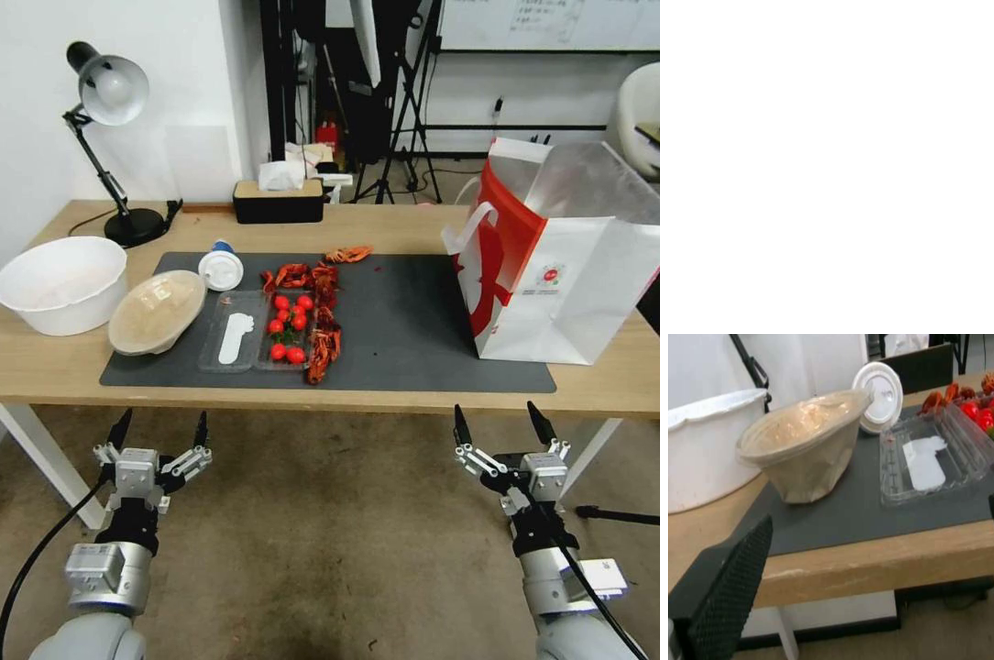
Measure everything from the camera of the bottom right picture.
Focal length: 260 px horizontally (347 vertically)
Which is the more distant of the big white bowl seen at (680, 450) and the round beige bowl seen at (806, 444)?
big white bowl
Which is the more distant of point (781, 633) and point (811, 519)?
point (781, 633)
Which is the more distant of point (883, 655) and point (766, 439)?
point (883, 655)
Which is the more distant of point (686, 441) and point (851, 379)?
point (851, 379)
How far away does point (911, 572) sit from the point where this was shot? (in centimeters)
19.9
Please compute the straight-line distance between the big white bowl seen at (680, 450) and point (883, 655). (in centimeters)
94.8
